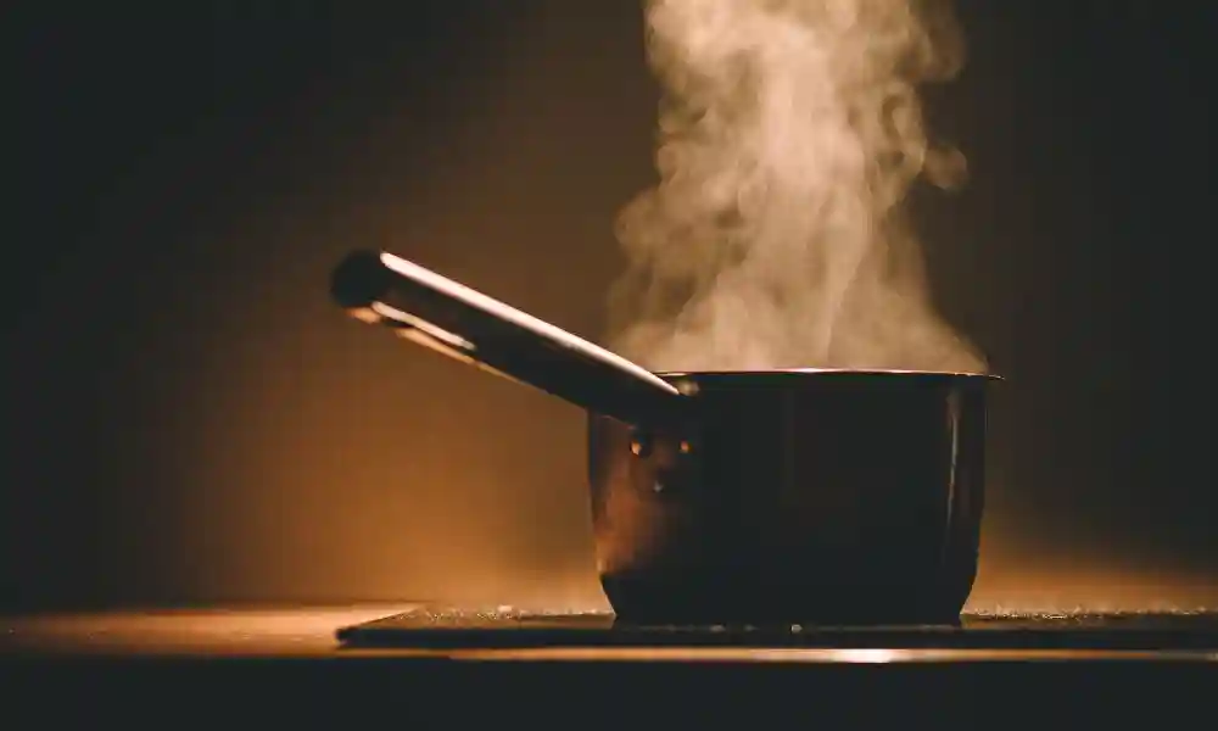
- the depth at the surface at 615,556? Roughly is fine. Use a full sentence.
- As far as I can tell, the surface at 615,556 is 117 centimetres from the camera.
- What depth does the camera see the saucepan @ 736,466 at? Roughly is fine. Use a full sentence.
- The distance between the lens and the saucepan @ 736,466 is 114 centimetres.
- quick q: the saucepan handle @ 502,339 under 200 centimetres from the cam?
- Yes
- Give the 3D distance separating the saucepan @ 736,466 and the saucepan handle @ 502,339. Roughly is fine. Use a full sentence.
- The 3D distance between the saucepan @ 736,466 and the saucepan handle @ 502,339 comes to 12 centimetres.
- How far away from the viewer does the pot base @ 771,604 sit? Roughly is fine. Use a full sentence.
- Relative to the camera, the pot base @ 771,604 sits at a depth of 113 centimetres.
- Determine whether the surface at 738,422 is positioned at a distance of less than 200 centimetres from the camera.
- Yes
- What's the depth to the surface at 738,480? Roughly is fine. Use a full sentence.
- Looking through the camera, the surface at 738,480 is about 114 centimetres away.
